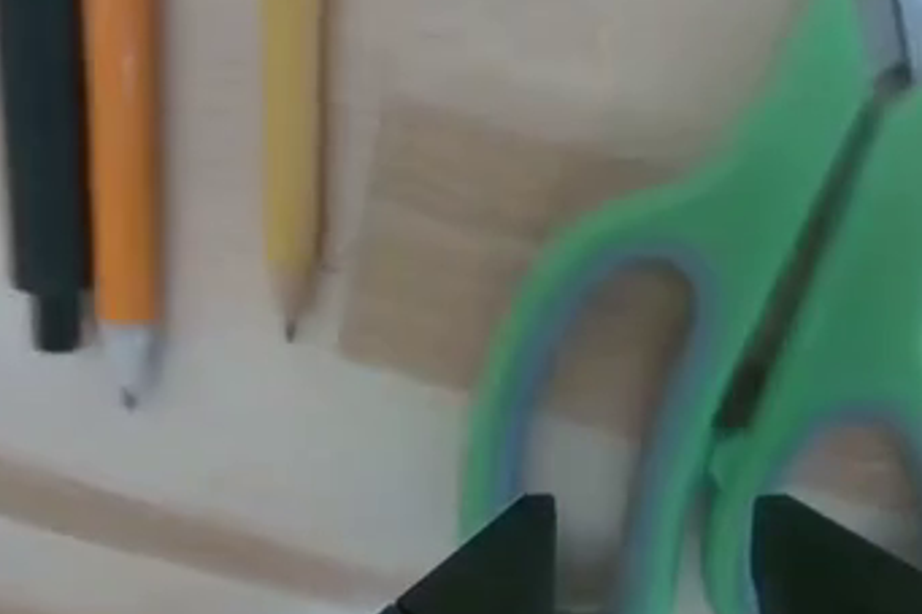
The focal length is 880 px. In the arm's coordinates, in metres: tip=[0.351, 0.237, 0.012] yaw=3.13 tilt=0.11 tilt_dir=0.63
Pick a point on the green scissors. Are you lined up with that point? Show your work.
Green scissors: at (788, 347)
Spot straight below the gripper: (658, 477)
Offset right in the picture ≈ 0.016 m
Offset up in the picture ≈ 0.019 m
Picture right, in the arm's axes = (cos(yaw), sin(yaw)) = (cos(3.13), sin(3.13)) = (-1.000, 0.012)
Picture up, in the arm's axes = (-sin(yaw), cos(yaw)) = (-0.012, -1.000)
Move = offset right * picture right + offset up * picture up = 0.016 * (-1.000, 0.012) + 0.019 * (-0.012, -1.000) = (-0.016, -0.019) m
New position = tip + move = (0.351, 0.237) + (-0.016, -0.019) = (0.335, 0.218) m
Distance to move = sqrt((-0.016)^2 + (-0.019)^2) = 0.025 m
Lined up (within 0.02 m)? 0.025 >= 0.02, so no
